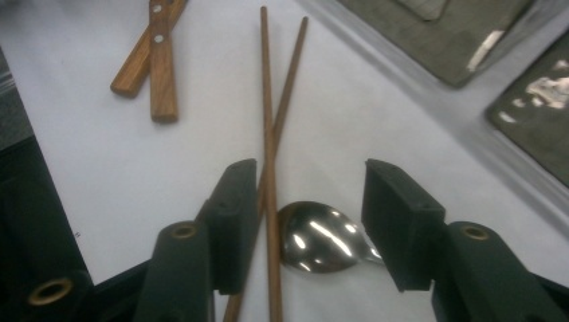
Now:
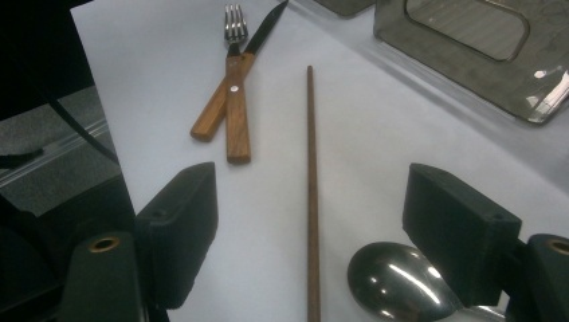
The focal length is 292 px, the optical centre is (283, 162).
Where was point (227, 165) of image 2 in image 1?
[153, 124]
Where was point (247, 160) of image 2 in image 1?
[174, 119]
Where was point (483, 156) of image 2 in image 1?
[406, 117]
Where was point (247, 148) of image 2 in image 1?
[173, 106]
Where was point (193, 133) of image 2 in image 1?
[115, 88]
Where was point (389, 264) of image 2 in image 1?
[310, 222]
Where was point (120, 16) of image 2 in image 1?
out of view
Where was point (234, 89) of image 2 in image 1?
[158, 39]
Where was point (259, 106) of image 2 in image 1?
[189, 59]
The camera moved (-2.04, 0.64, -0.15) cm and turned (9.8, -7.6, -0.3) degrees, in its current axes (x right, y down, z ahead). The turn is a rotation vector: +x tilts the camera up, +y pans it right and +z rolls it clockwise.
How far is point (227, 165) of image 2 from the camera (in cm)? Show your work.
Match in image 1: (153, 124)
Lens distortion: small
Without the rotation = (153, 124) rotated by (-9.8, 7.6, 0.3) degrees = (198, 174)
Disparity in x = 198 − 227 = -29 px
Pixels from centre = 198 − 283 = -85 px
Depth = (focal length × move right − pixels from centre × move ahead) / disparity = (292 × (-2.04) − (-85) × (-0.15)) / (-29) = (-595.68 − 12.75) / (-29) = -608.43 / (-29) = 21.0 cm
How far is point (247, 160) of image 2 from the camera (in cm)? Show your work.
Match in image 1: (174, 119)
Lens distortion: small
Without the rotation = (174, 119) rotated by (-9.8, 7.6, 0.3) degrees = (217, 170)
Disparity in x = 217 − 247 = -30 px
Pixels from centre = 217 − 283 = -66 px
Depth = (focal length × move right − pixels from centre × move ahead) / disparity = (292 × (-2.04) − (-66) × (-0.15)) / (-30) = (-595.68 − 9.9) / (-30) = -605.58 / (-30) = 20.2 cm
